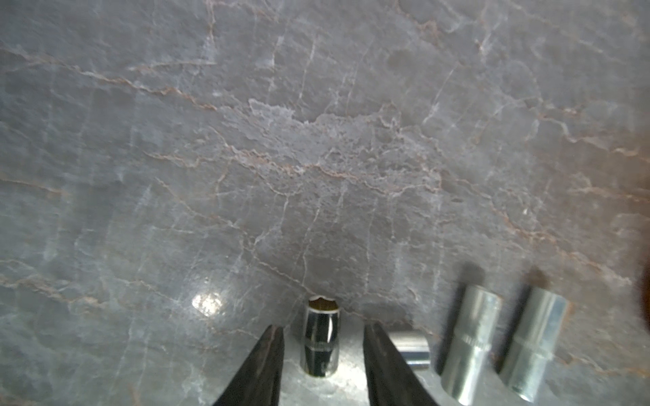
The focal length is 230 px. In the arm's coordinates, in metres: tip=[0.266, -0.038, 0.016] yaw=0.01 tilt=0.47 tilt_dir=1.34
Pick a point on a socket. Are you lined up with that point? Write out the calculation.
Socket: pixel (320, 342)
Spot straight below the gripper: (323, 333)
Gap right in the image ≈ -0.001 m
Gap up in the image ≈ -0.002 m
Image right, in the arm's axes = (cos(yaw), sin(yaw)) = (cos(0.01), sin(0.01)) = (1.000, 0.010)
Image up, in the arm's axes = (-sin(yaw), cos(yaw)) = (-0.010, 1.000)
Move = gap right × image right + gap up × image up = -0.001 × (1.000, 0.010) + (-0.002) × (-0.010, 1.000) = (-0.001, -0.002) m
Goal = tip + move = (0.266, -0.038) + (-0.001, -0.002) = (0.265, -0.040) m
Length of the move = √((-0.001)² + (-0.002)²) = 0.002 m
Lined up (within 0.02 m)? 0.002 < 0.02, so yes
